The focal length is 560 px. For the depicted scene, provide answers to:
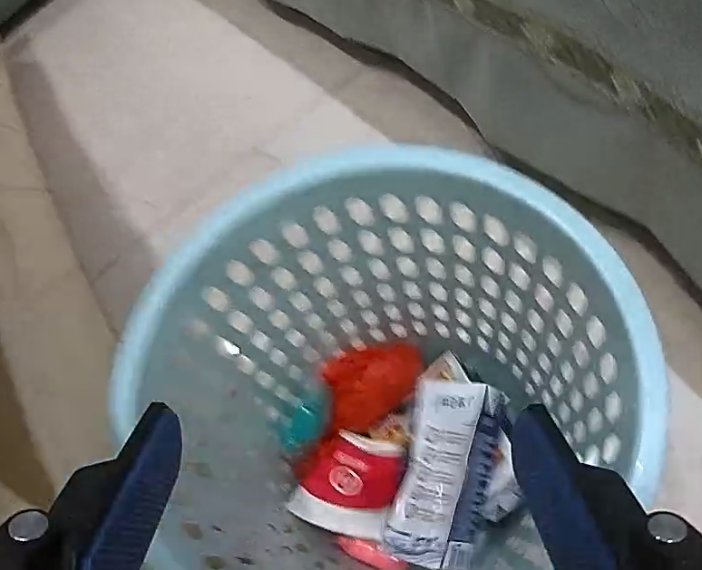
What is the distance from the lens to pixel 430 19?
1.657 ft

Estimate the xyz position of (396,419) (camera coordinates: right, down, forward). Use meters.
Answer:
(0.036, 0.107, 0.436)

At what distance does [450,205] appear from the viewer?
31.7 centimetres

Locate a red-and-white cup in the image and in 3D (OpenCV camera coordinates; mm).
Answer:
(349, 477), at (-1, 141, 396)

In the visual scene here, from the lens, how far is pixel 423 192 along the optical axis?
1.041 feet

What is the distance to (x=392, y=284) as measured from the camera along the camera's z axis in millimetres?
399

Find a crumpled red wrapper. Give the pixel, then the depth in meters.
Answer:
(371,375), 0.446 meters

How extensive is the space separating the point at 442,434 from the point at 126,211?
1.719 ft

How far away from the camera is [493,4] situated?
0.413 metres

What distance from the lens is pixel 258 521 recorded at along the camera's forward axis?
13.58 inches

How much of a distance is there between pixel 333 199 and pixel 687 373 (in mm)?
370

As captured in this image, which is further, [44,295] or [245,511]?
[44,295]

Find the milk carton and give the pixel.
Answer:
(438, 477)

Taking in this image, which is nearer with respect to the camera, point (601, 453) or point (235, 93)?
point (601, 453)

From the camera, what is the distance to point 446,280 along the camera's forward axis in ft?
1.252

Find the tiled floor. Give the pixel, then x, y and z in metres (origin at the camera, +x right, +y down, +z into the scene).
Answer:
(172, 70), at (-0.283, -0.340, 0.810)

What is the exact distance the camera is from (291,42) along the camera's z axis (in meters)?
0.766

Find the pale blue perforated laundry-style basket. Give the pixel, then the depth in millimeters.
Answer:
[209,269], 319 millimeters

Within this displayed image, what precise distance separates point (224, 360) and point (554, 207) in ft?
0.723

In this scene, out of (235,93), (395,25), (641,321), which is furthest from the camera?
(235,93)

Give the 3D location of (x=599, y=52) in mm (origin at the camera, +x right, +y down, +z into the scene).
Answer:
(184, -171, 358)

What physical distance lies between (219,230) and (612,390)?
23.1 centimetres
